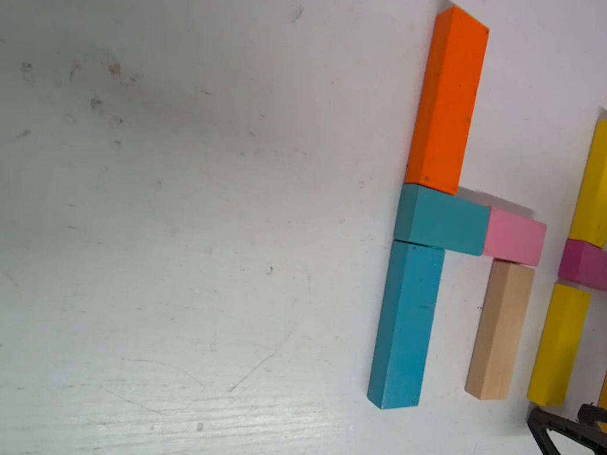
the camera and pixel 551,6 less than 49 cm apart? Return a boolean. True
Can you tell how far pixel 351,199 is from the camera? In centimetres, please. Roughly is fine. 21 cm
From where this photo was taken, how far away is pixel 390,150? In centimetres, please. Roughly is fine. 22 cm
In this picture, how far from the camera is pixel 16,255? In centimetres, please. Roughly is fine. 15 cm
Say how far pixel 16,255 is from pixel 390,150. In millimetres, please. 170 mm
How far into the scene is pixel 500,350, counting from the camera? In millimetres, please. 249 mm
